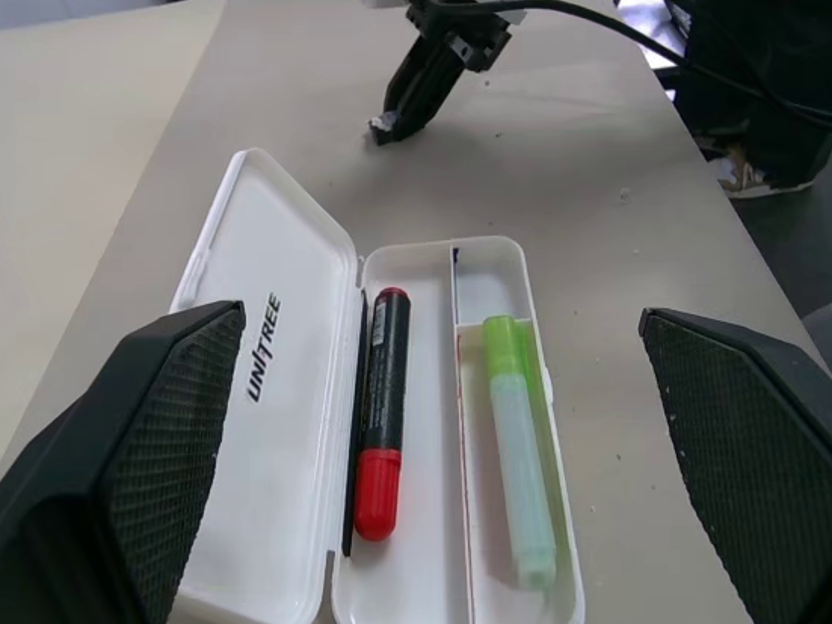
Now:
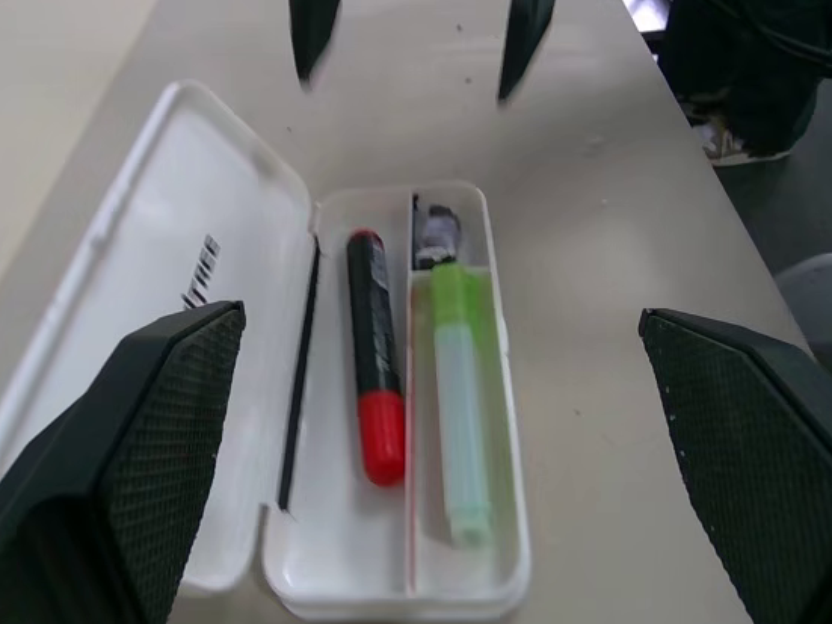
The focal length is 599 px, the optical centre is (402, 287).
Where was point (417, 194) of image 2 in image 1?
[457, 248]
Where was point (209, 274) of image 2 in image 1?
[273, 329]
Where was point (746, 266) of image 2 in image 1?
[777, 314]
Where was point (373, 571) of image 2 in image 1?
[434, 614]
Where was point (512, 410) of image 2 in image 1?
[559, 457]
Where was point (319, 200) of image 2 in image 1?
[365, 255]
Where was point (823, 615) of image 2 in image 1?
on the gripper
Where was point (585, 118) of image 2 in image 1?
[613, 171]
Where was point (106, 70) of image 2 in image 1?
[155, 130]
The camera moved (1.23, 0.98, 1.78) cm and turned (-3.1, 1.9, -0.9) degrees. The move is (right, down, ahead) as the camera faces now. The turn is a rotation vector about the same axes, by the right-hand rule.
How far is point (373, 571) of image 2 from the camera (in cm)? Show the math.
In image 1: (434, 614)
Lens distortion: small
Without the rotation = (434, 614) rotated by (3.1, -1.9, 0.9) degrees = (409, 573)
Parallax in x = 409 - 373 = 36 px
Pixels from centre = 409 - 402 = 7 px
Depth = (focal length * move right - pixels from centre * move ahead) / parallax = (599 * 1.23 - 7 * 1.78) / 36 = (736.77 - 12.46) / 36 = 724.31 / 36 = 20.1 cm
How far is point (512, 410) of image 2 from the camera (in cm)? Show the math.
In image 1: (559, 457)
Lens distortion: small
Without the rotation = (559, 457) rotated by (3.1, -1.9, 0.9) degrees = (534, 424)
Parallax in x = 534 - 512 = 22 px
Pixels from centre = 534 - 402 = 132 px
Depth = (focal length * move right - pixels from centre * move ahead) / parallax = (599 * 1.23 - 132 * 1.78) / 22 = (736.77 - 234.96) / 22 = 501.81 / 22 = 22.8 cm
